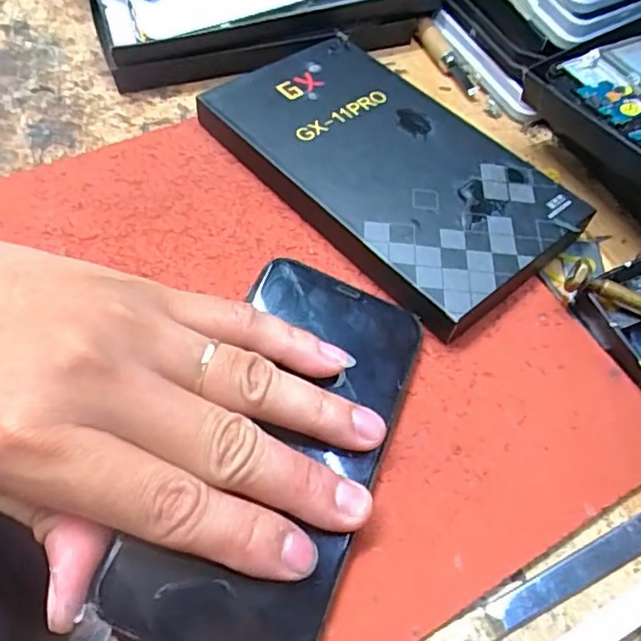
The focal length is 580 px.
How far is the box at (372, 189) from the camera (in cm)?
27.0
